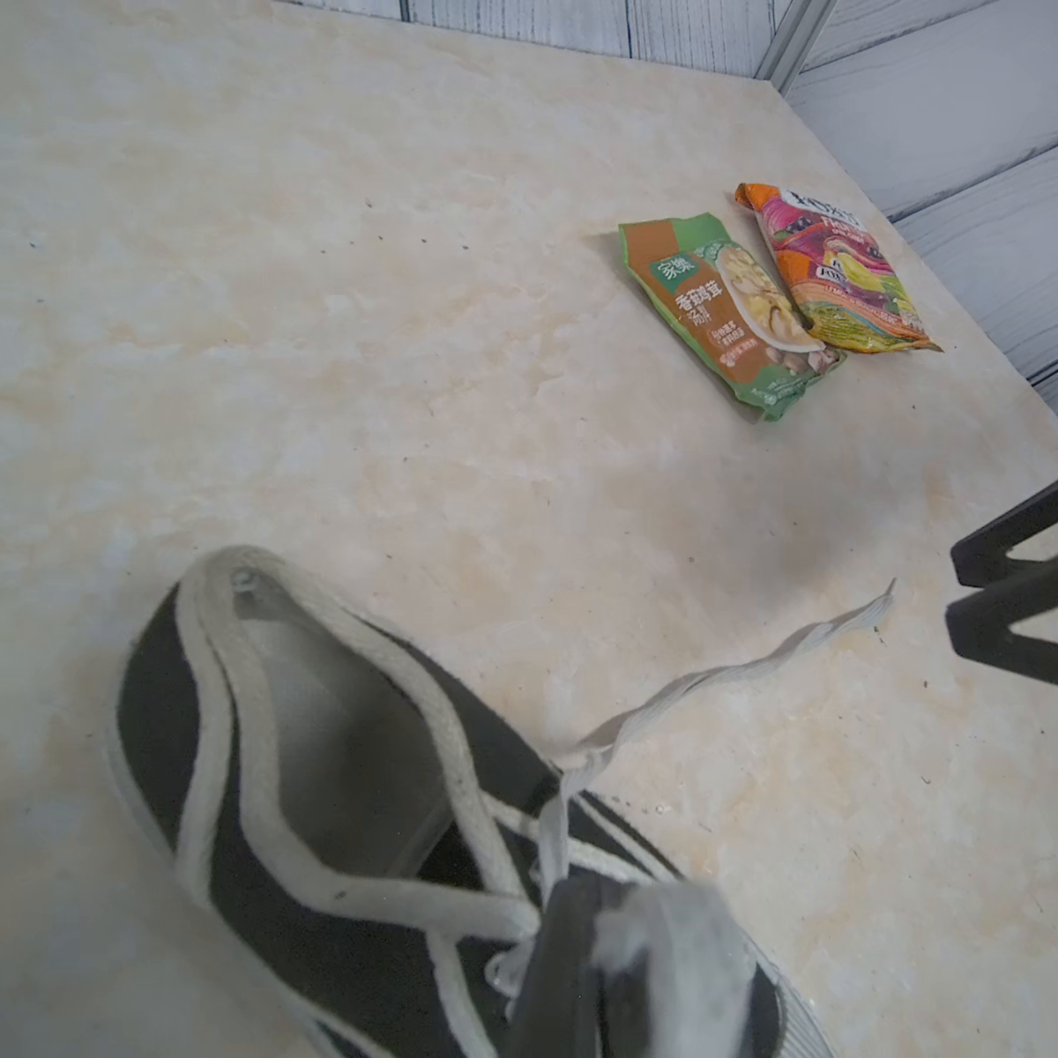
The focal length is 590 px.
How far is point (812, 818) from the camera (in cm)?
24.7
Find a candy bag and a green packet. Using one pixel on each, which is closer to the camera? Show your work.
Candy bag: pixel (845, 284), depth ≈ 42.3 cm
Green packet: pixel (715, 295), depth ≈ 37.4 cm
Compare the depths: 37.4 < 42.3
Closer to the camera: green packet
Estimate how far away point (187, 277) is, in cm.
24.7
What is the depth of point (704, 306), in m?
0.366
